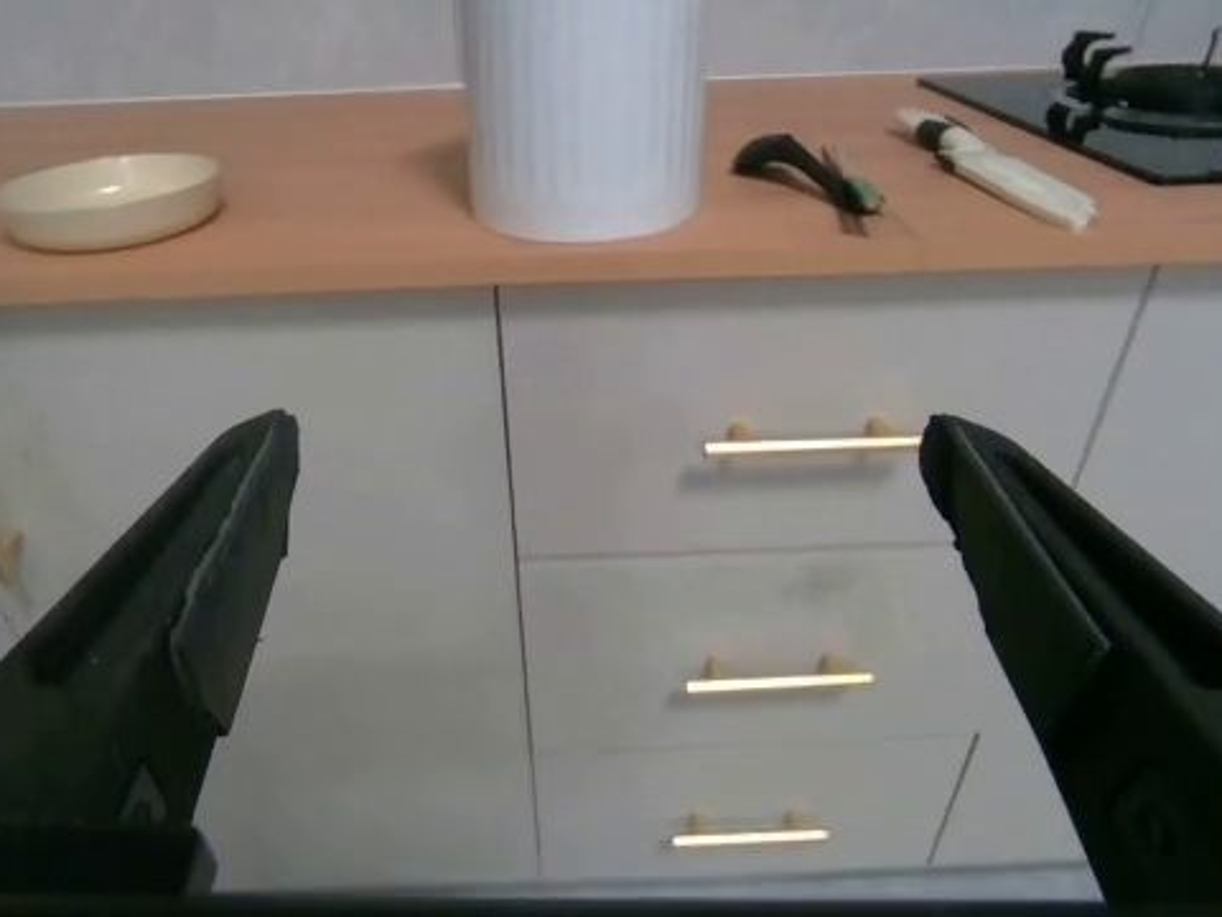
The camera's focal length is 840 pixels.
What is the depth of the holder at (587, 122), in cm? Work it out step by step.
Actual span ≈ 13.1 cm
Edges: (472, 122), (703, 122)
Span in pixels = 703 - 472 = 231 px
Distance from the camera = focal length × actual span / span in pixels = 840 × 13.1 / 231 = 47.6 cm
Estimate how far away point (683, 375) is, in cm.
52.3
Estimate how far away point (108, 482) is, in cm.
56.0
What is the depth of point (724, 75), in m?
0.922
